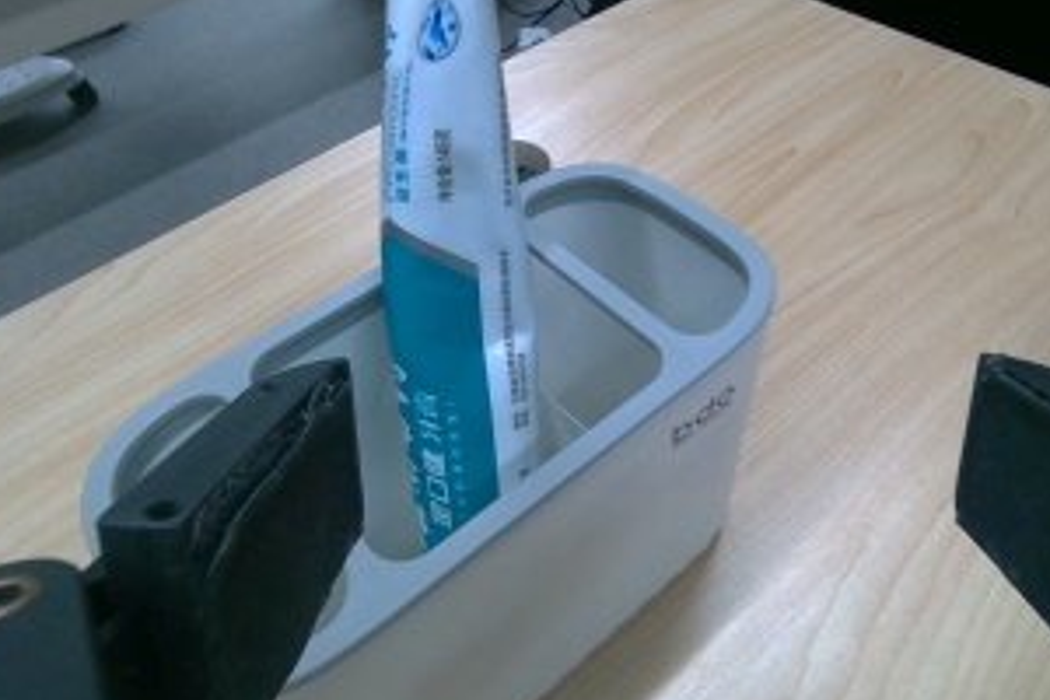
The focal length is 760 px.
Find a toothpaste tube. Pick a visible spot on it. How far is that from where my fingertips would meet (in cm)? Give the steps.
Where the fingertips would meet: at (646, 404), depth ≈ 11.4 cm
Toothpaste tube: at (453, 246), depth ≈ 16.3 cm
Ahead = object depth − fingertip depth = 16.3 − 11.4 = 4.9 cm
Right of the fingertips ≈ -3.7 cm
Down from the fingertips ≈ -3.0 cm
Straight-line distance = √(ahead² + right² + down²) = √(4.9² + (-3.7)² + (-3.0)²) = 6.8 cm
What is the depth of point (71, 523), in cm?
27.5
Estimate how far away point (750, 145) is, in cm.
39.1
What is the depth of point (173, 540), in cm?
6.1
